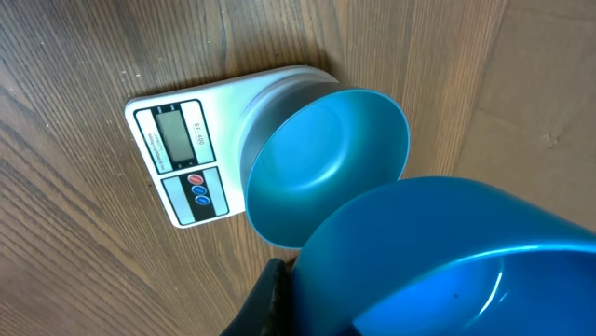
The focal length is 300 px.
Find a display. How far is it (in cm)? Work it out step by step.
Location: (170, 121)
Edges: (164, 139), (186, 132)
Size in the image = √((186 − 164)² + (139 − 132)²) = 23 px
Actual size ≈ 2.0 cm
Distance = focal length × actual size / size in the image = 300 × 2.0 / 23 = 26.1 cm
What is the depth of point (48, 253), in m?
0.29
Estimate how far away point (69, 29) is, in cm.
21.2
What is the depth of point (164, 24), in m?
0.24
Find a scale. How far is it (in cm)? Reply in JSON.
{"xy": [191, 124], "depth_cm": 26.9}
